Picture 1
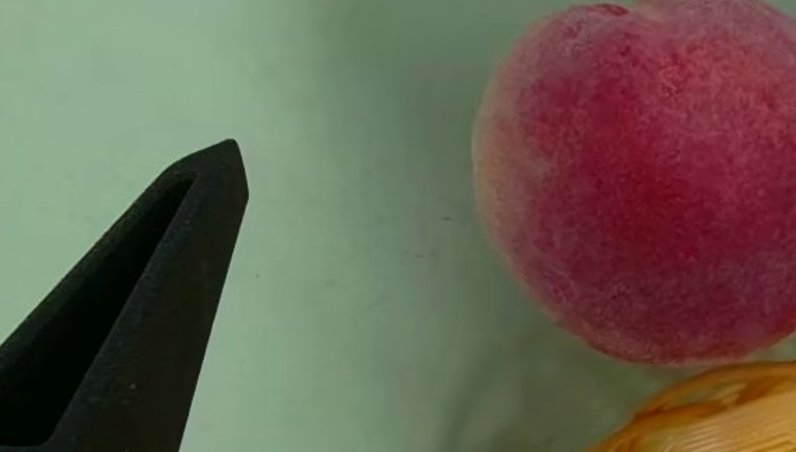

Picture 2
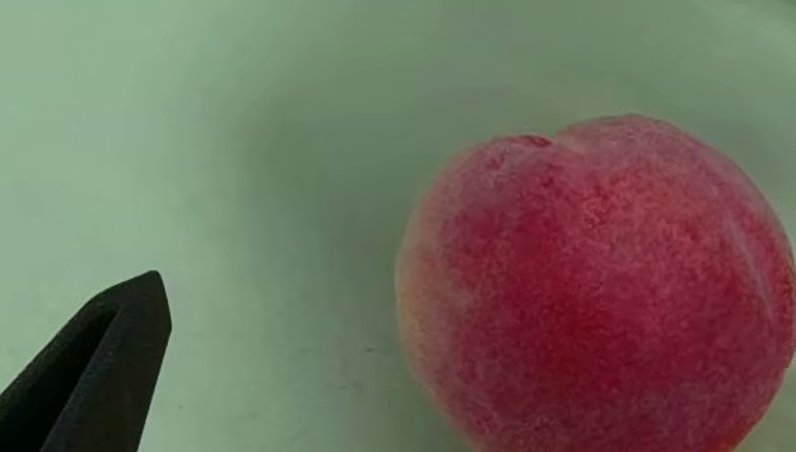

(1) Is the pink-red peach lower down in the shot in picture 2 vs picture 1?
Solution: yes
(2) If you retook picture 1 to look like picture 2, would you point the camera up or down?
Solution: up
